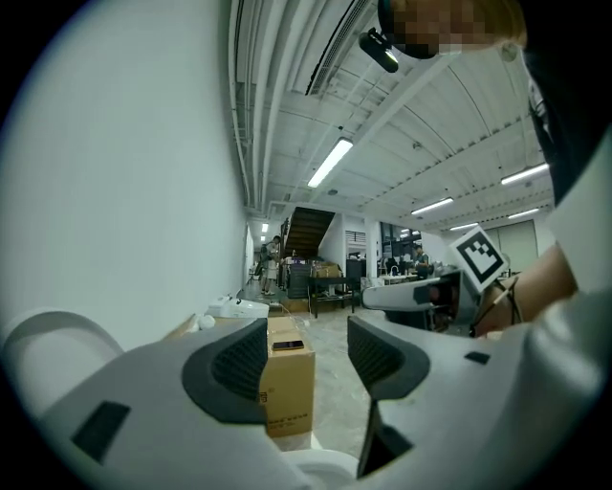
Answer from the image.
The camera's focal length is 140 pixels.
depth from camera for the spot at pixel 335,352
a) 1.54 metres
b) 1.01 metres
a
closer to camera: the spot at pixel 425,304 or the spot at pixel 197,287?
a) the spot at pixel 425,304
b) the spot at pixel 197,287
a
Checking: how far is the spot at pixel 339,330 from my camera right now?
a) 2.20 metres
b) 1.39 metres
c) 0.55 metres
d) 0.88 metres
a
